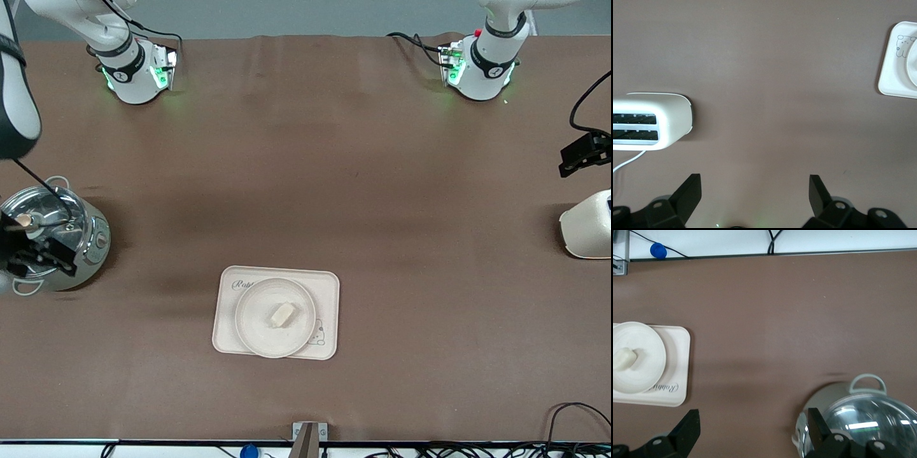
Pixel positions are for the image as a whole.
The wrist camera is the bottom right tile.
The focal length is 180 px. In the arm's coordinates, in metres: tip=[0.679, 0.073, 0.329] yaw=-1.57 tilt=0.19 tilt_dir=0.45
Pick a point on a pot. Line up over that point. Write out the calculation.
Pot: pixel (860, 420)
Spot straight below the gripper: (771, 373)
Error right in the picture: about 0.212 m
Error up in the picture: about -0.108 m
Picture right, in the arm's axes = (cos(yaw), sin(yaw)) = (cos(-1.57), sin(-1.57)) = (0.001, -1.000)
Picture up, in the arm's axes = (-sin(yaw), cos(yaw)) = (1.000, 0.001)
Move = error right * picture right + error up * picture up = 0.212 * (0.001, -1.000) + (-0.108) * (1.000, 0.001) = (-0.108, -0.212) m
Target = tip + move = (0.679, 0.073) + (-0.108, -0.212) = (0.571, -0.139) m
Distance to move = sqrt((-0.108)^2 + (-0.212)^2) = 0.238 m
Lined up before the move (within 0.02 m)? 0.238 >= 0.02, so no
